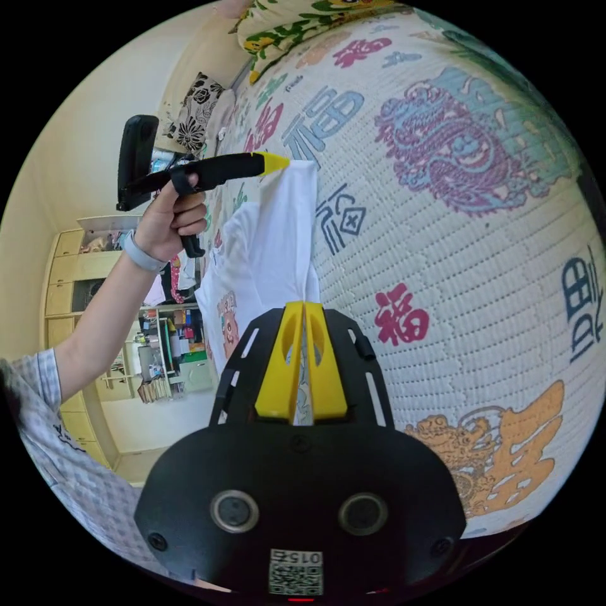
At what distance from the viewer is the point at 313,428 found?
1.91 inches

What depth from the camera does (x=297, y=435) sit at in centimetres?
4.7

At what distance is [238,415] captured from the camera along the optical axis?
0.181ft

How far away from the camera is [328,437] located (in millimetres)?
46

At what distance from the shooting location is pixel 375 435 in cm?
4.6

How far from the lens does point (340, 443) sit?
44 mm

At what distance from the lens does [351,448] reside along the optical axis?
1.68 inches
